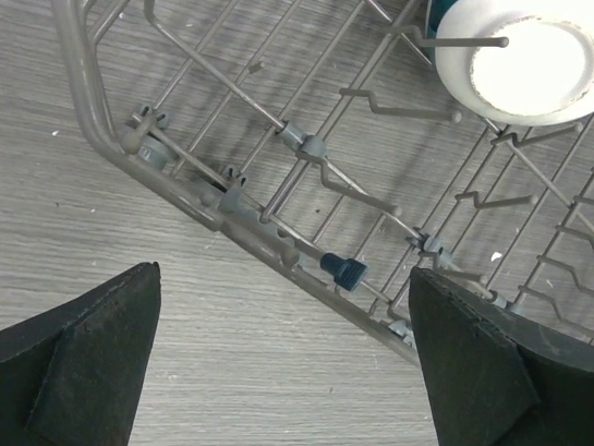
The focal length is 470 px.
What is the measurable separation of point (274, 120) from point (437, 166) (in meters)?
0.130

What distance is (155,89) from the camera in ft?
0.863

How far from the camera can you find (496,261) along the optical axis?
368 mm

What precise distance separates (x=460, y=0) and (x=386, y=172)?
126 millimetres

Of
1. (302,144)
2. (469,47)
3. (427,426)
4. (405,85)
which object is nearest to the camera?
(469,47)

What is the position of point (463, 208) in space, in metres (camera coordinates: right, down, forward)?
(0.123, -0.011, 0.349)

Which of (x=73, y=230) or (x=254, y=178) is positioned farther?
(x=254, y=178)

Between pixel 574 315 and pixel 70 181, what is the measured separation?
0.408m

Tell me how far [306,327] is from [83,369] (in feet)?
0.763

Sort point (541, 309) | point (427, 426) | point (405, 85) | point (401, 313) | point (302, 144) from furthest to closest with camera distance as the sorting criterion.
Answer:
point (541, 309) > point (427, 426) > point (401, 313) > point (405, 85) > point (302, 144)

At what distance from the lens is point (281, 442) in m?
0.324

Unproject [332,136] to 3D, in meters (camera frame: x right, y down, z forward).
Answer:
(0.023, -0.056, 0.304)

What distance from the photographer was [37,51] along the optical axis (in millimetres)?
240

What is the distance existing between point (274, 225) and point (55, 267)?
0.127 meters

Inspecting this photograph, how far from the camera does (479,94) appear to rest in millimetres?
238

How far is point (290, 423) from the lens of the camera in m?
0.324

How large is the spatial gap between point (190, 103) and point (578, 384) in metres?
0.247

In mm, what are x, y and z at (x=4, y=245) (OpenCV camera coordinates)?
(-156, 12, 248)

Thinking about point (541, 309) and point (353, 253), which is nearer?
point (353, 253)

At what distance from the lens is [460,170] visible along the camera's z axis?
33.6cm

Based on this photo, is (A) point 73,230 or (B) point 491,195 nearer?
(A) point 73,230

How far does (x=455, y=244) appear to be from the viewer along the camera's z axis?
0.351 meters

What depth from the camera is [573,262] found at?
1.304ft
